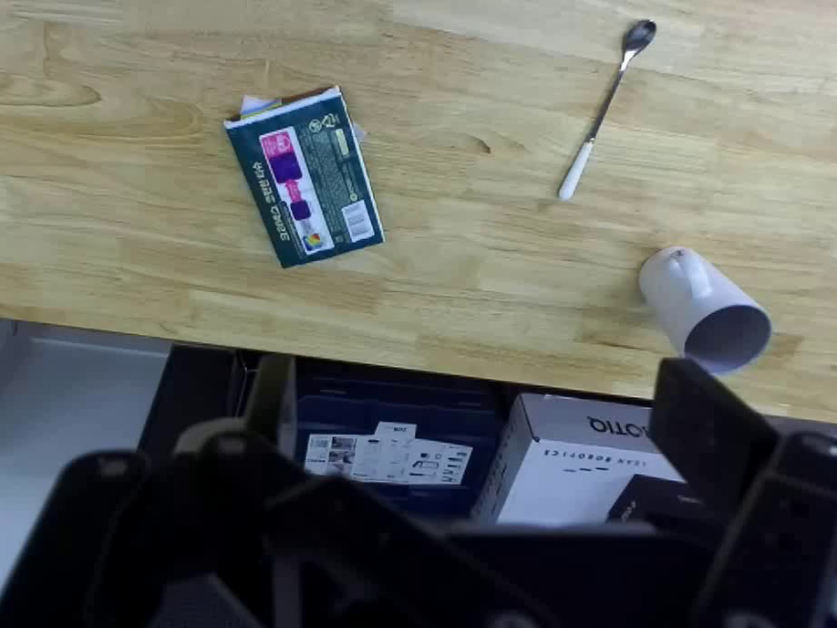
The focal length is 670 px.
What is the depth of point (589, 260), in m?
0.73
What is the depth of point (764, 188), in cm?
68.5
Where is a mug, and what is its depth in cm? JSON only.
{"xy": [716, 323], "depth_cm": 68.7}
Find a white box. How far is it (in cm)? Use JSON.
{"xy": [578, 446], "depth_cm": 107.8}
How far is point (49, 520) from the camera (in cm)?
9.5
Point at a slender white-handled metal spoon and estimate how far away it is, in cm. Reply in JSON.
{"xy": [643, 31], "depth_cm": 59.2}
